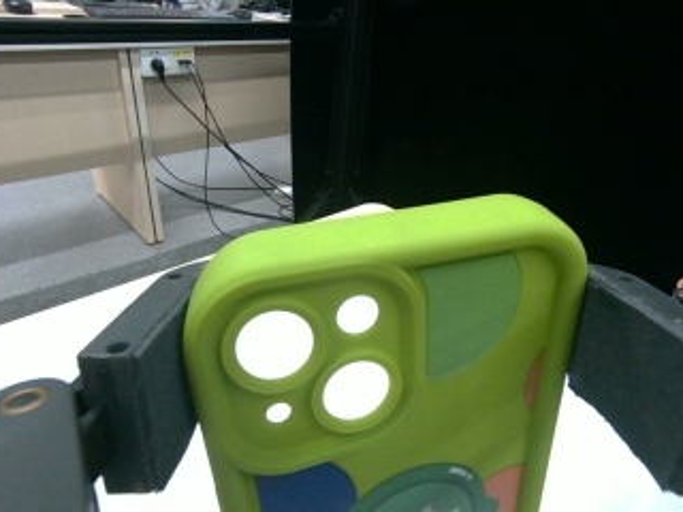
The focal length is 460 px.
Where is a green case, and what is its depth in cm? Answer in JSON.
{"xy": [380, 323], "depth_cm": 8.1}
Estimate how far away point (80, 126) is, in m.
1.385
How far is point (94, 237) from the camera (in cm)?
171.8
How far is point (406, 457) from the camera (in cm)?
9.1
